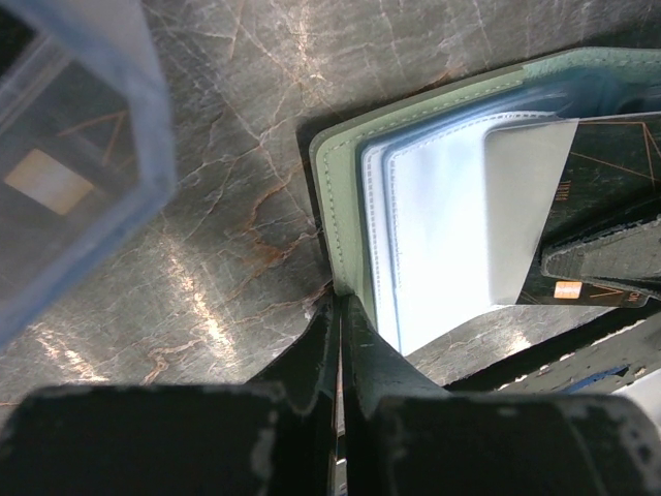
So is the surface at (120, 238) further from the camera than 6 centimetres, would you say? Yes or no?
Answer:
yes
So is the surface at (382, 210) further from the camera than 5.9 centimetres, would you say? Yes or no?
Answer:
yes
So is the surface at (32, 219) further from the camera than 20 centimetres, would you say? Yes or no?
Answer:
no
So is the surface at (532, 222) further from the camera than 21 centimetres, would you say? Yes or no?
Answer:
no
